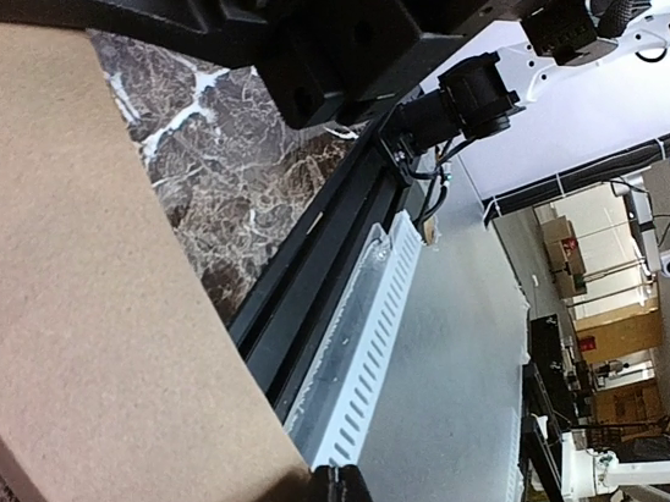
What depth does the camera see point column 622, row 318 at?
Depth: 419.8 cm.

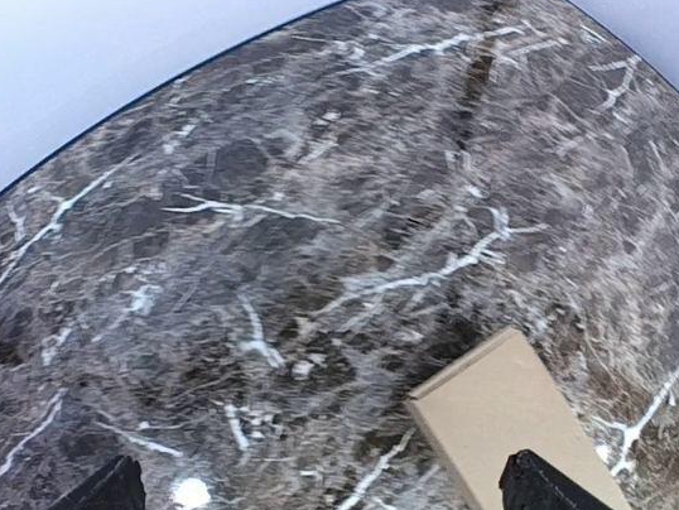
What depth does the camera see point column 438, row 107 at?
Depth: 43.6 cm.

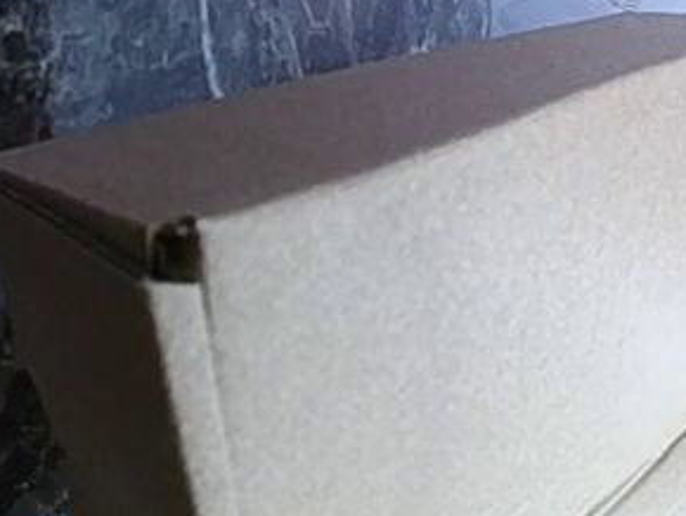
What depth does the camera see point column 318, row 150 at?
Depth: 9.1 cm.

